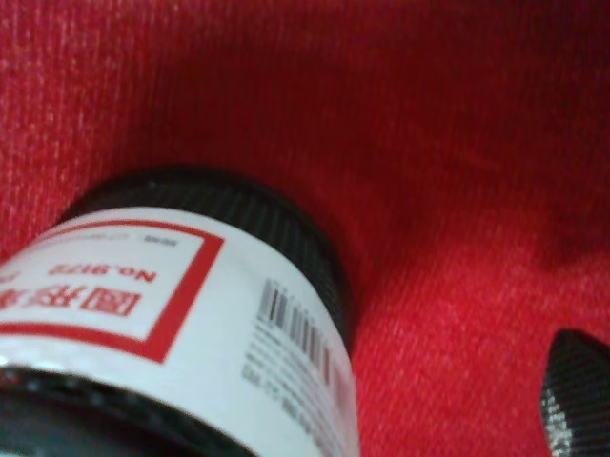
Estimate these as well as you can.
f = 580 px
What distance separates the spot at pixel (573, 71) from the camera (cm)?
13.8 cm.

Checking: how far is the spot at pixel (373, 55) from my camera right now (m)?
0.136 m.

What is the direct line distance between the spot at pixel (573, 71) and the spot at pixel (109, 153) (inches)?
4.4 in.

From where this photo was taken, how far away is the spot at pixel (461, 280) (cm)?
15.8 cm.

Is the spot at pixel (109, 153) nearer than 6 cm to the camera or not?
No.

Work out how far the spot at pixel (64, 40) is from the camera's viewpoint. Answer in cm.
13.3 cm.

